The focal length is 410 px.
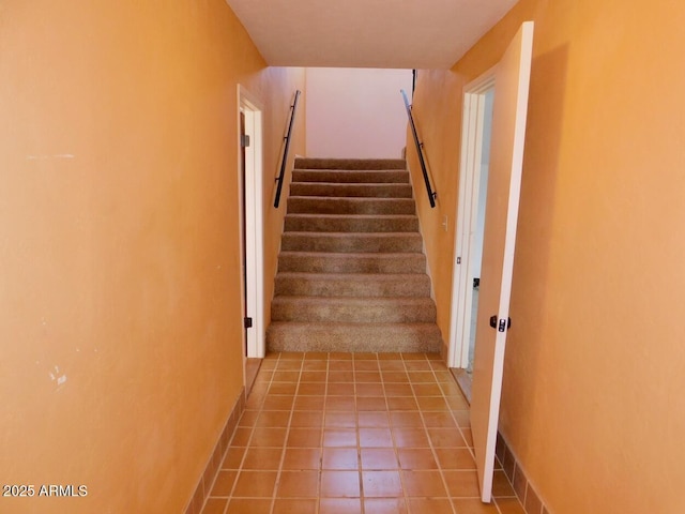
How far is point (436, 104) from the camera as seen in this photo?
3645 millimetres

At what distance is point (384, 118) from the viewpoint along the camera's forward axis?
6.11 m

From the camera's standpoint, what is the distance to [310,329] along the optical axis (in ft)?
11.3

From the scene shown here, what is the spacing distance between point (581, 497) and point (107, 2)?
2.03 metres

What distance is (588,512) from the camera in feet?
4.46

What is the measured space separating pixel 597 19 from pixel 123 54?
4.76 feet

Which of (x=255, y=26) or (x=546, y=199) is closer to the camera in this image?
(x=546, y=199)

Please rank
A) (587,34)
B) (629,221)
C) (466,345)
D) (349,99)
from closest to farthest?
(629,221) → (587,34) → (466,345) → (349,99)

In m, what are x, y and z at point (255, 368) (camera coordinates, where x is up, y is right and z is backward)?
(-0.85, -0.66, -3.13)

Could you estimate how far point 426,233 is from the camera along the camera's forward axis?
158 inches

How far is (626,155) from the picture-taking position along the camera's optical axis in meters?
1.20

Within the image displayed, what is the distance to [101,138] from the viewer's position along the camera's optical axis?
3.29 ft

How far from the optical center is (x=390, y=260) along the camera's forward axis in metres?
4.00

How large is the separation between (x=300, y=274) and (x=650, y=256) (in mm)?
3055

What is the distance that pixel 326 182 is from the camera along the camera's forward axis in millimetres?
5109

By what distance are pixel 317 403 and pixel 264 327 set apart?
0.93 m

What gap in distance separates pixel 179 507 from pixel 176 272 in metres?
0.90

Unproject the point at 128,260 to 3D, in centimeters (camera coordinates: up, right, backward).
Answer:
(-1, -60, -116)

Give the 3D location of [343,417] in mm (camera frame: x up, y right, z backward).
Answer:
(-973, 3, -2514)

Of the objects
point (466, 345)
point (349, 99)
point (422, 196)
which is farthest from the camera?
point (349, 99)

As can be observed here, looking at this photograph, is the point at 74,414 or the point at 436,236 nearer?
the point at 74,414

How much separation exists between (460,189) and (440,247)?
0.70 metres
